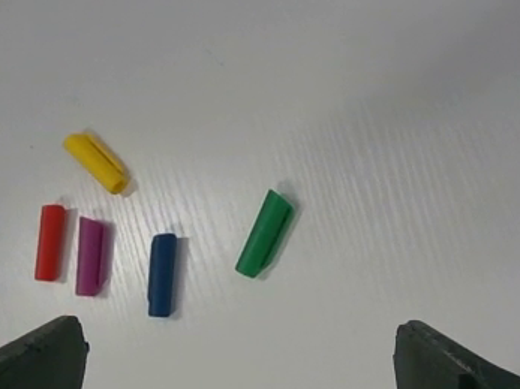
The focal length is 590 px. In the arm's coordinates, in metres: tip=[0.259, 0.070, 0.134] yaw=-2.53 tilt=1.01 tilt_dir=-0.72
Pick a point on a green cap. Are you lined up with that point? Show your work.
Green cap: pixel (271, 225)
Spot straight below the gripper: (355, 317)
Offset right in the picture ~ -0.036 m
Offset up in the picture ~ 0.042 m
Picture right, in the arm's axes = (cos(yaw), sin(yaw)) = (cos(-2.53), sin(-2.53)) = (-0.819, -0.574)
Picture up, in the arm's axes = (-sin(yaw), cos(yaw)) = (0.574, -0.819)
Move = offset right * picture right + offset up * picture up = -0.036 * (-0.819, -0.574) + 0.042 * (0.574, -0.819) = (0.054, -0.014) m
New position = tip + move = (0.259, 0.070) + (0.054, -0.014) = (0.313, 0.056) m
Length of the move = sqrt(0.054**2 + (-0.014)**2) = 0.056 m
Lined up (within 0.02 m)? 0.056 >= 0.02, so no
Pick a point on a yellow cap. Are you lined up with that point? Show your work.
Yellow cap: pixel (86, 147)
Spot straight below the gripper: (355, 317)
Offset right in the picture ~ -0.140 m
Offset up in the picture ~ 0.088 m
Picture right, in the arm's axes = (cos(yaw), sin(yaw)) = (cos(-2.53), sin(-2.53)) = (-0.819, -0.574)
Picture up, in the arm's axes = (-sin(yaw), cos(yaw)) = (0.574, -0.819)
Move = offset right * picture right + offset up * picture up = -0.140 * (-0.819, -0.574) + 0.088 * (0.574, -0.819) = (0.165, 0.008) m
New position = tip + move = (0.259, 0.070) + (0.165, 0.008) = (0.424, 0.078) m
Length of the move = sqrt(0.165**2 + 0.008**2) = 0.165 m
Lined up (within 0.02 m)? 0.165 >= 0.02, so no
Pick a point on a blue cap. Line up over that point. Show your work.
Blue cap: pixel (165, 241)
Spot straight below the gripper: (355, 317)
Offset right in the picture ~ -0.092 m
Offset up in the picture ~ 0.036 m
Picture right, in the arm's axes = (cos(yaw), sin(yaw)) = (cos(-2.53), sin(-2.53)) = (-0.819, -0.574)
Picture up, in the arm's axes = (-sin(yaw), cos(yaw)) = (0.574, -0.819)
Move = offset right * picture right + offset up * picture up = -0.092 * (-0.819, -0.574) + 0.036 * (0.574, -0.819) = (0.096, 0.023) m
New position = tip + move = (0.259, 0.070) + (0.096, 0.023) = (0.355, 0.093) m
Length of the move = sqrt(0.096**2 + 0.023**2) = 0.099 m
Lined up before the move (within 0.02 m)? 0.099 >= 0.02, so no
